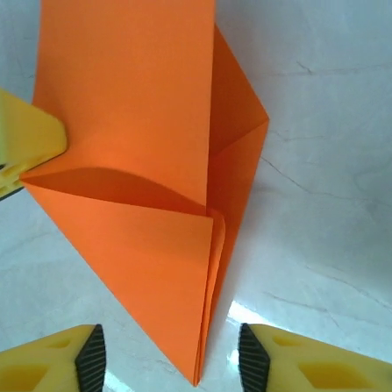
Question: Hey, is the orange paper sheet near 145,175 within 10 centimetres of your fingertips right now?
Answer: yes

